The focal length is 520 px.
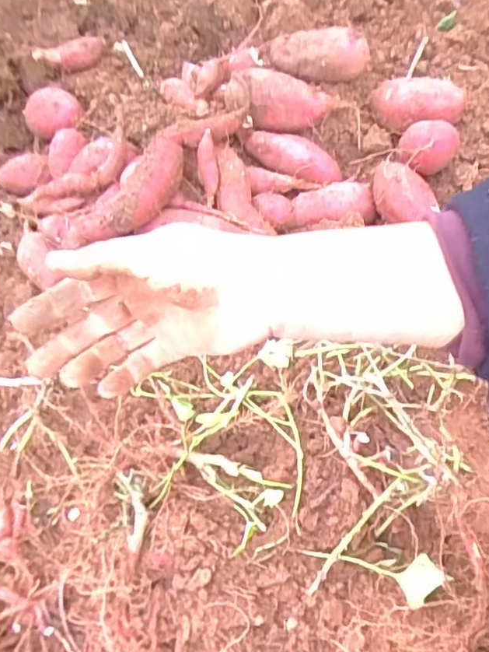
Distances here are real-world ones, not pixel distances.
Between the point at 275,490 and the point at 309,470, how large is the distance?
0.157 ft

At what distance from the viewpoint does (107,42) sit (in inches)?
38.50

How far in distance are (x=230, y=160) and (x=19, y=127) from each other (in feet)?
1.47

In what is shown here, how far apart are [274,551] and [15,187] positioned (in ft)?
2.20

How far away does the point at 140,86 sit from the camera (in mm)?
930

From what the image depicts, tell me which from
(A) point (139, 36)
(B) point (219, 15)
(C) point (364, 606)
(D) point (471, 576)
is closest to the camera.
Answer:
(D) point (471, 576)

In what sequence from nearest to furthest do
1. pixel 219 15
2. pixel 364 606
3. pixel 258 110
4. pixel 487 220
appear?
pixel 487 220
pixel 364 606
pixel 258 110
pixel 219 15

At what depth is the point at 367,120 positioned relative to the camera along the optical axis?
2.683 ft

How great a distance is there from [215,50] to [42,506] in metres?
0.79

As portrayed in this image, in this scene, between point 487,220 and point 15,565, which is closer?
point 487,220

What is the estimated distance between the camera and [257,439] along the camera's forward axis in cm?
64.3

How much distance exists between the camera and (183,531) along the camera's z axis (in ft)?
1.83

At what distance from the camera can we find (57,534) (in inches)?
23.88

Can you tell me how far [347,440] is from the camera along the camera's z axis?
0.59m

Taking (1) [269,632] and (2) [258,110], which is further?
(2) [258,110]

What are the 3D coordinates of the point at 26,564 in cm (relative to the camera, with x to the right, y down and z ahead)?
(-24.5, 26.9, 58.4)

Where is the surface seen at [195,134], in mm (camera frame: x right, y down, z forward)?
(-66, -261, 717)

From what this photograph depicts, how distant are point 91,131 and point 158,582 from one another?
71.0cm

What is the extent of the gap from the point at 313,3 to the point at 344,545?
2.959 feet

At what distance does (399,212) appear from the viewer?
740mm

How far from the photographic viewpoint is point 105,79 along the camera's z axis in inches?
37.17

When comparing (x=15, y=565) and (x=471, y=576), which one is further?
(x=15, y=565)

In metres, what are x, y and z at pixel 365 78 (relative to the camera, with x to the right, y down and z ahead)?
(0.205, -0.418, 0.879)
